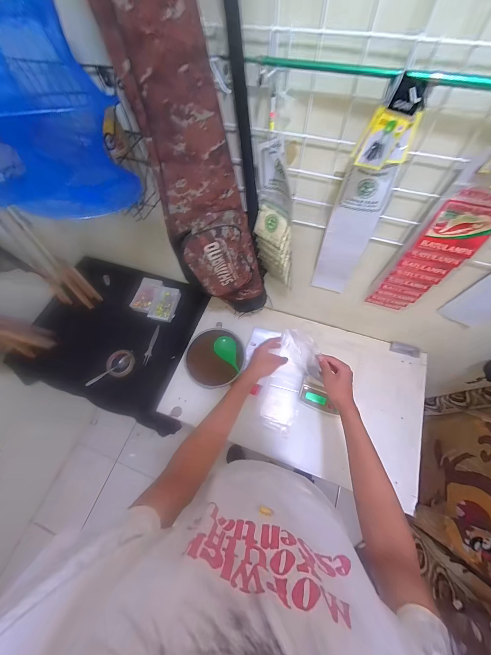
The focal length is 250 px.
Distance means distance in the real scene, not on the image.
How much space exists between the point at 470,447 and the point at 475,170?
1.038m

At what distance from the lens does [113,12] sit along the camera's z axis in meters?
0.290

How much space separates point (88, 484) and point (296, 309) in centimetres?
150.7

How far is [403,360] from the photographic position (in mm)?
851

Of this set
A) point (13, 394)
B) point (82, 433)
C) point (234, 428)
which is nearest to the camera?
point (234, 428)

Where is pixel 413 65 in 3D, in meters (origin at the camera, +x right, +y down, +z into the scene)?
(0.211, -0.328, 0.309)

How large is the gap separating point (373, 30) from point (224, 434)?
26.18 inches

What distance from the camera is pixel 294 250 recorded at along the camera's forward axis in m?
0.678

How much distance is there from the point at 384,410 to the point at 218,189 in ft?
2.642

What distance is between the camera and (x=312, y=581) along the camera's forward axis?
10.14 inches

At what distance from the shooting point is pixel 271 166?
484mm

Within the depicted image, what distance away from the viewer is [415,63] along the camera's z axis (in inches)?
12.07

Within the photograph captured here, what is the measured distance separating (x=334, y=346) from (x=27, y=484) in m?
1.619

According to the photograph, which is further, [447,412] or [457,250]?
[447,412]

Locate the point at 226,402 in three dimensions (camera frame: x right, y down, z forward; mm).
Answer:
(-41, 167, 547)

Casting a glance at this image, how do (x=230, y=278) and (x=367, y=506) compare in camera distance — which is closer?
(x=367, y=506)

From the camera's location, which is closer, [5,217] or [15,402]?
[5,217]

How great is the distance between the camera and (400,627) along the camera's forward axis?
24.0 centimetres

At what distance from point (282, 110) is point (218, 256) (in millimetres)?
286

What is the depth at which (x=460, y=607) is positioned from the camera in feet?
2.304

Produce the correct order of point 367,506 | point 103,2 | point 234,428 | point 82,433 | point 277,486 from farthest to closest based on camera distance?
point 82,433 → point 234,428 → point 277,486 → point 367,506 → point 103,2

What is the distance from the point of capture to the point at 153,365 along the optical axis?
3.019 feet

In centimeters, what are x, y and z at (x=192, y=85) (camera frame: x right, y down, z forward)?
(-7.4, -33.5, 34.1)
